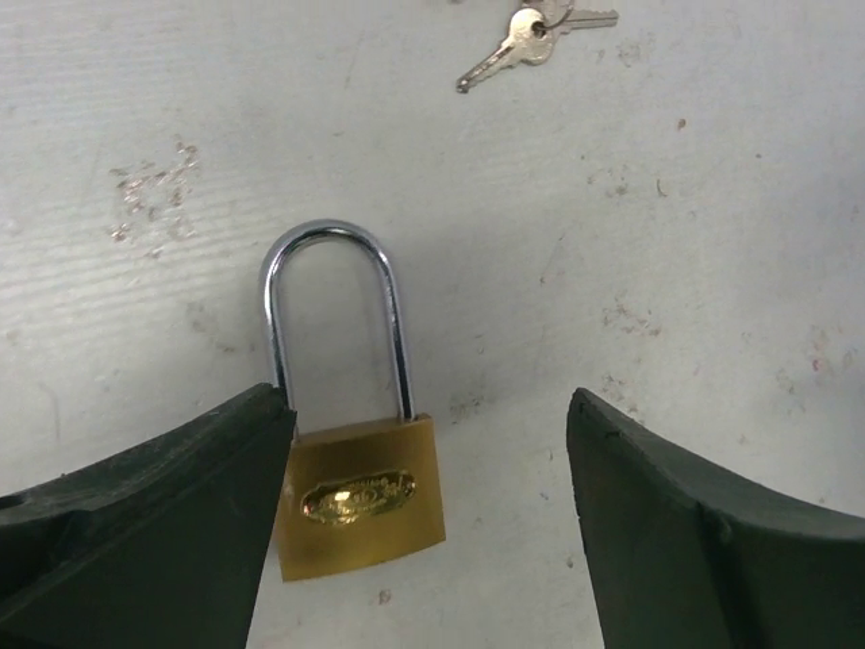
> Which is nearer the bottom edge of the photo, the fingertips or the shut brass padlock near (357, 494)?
the shut brass padlock near (357, 494)
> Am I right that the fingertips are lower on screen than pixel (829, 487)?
no
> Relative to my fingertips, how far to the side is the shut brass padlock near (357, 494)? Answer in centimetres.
left: 2 cm
